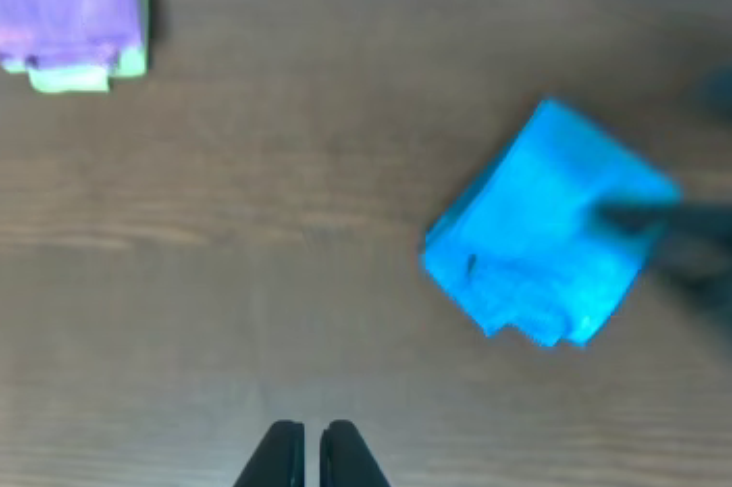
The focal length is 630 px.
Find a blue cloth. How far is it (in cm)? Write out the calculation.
Location: (526, 260)
Edge pixels: (476, 322), (627, 152)
Size in pixels = √((627 - 476)² + (322 - 152)²) = 227 px
Real size ≈ 15.5 cm
Distance from the camera = focal length · real size / size in pixels = 630 · 15.5 / 227 = 43.0 cm
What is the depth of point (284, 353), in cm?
44.1
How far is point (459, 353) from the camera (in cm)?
42.9
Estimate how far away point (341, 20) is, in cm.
52.4
